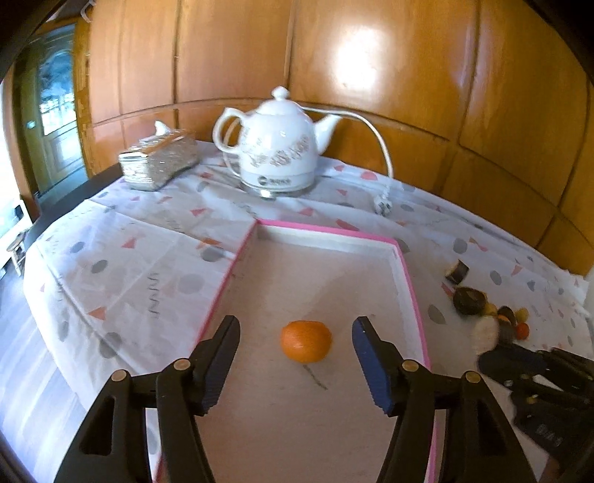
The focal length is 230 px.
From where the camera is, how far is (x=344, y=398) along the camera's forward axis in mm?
157

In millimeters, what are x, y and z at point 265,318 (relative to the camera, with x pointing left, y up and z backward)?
(28, -57, -211)

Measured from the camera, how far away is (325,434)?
0.134 meters

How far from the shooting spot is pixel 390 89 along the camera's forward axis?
1.121 feet

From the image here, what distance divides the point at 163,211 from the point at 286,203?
21.7cm

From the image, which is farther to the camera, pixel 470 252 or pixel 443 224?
pixel 443 224

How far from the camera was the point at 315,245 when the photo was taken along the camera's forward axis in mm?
295

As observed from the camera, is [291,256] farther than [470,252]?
No

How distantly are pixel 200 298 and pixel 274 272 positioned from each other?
88 millimetres

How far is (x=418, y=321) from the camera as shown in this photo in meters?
0.186

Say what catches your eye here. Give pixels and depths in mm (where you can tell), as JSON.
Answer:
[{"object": "orange", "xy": [306, 341], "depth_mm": 163}, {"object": "white kettle", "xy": [277, 149], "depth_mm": 339}, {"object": "tissue box", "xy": [160, 164], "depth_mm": 395}, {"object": "pink-rimmed tray", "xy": [410, 282]}]

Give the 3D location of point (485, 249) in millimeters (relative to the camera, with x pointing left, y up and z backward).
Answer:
(-353, 18, -315)

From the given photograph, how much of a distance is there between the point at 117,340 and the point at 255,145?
0.342m

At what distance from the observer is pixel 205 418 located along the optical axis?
13.4 cm

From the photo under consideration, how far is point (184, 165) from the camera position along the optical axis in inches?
18.48

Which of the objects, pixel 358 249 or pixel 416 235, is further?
pixel 416 235

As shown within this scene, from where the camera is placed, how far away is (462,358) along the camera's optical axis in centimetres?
18.4

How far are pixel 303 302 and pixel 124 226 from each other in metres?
0.332
